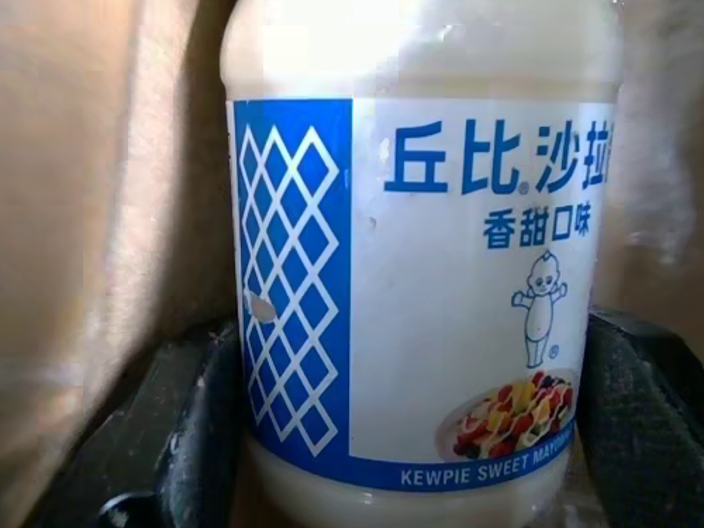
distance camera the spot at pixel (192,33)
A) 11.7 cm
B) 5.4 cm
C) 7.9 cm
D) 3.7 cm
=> C
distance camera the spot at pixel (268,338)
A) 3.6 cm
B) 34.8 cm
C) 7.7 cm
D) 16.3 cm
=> C
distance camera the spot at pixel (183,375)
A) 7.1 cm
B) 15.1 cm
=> A
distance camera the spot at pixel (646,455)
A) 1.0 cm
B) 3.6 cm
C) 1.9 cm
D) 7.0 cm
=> D
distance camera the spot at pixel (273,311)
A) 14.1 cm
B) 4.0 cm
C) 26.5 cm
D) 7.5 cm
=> D
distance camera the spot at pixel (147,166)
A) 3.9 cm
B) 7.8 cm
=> B
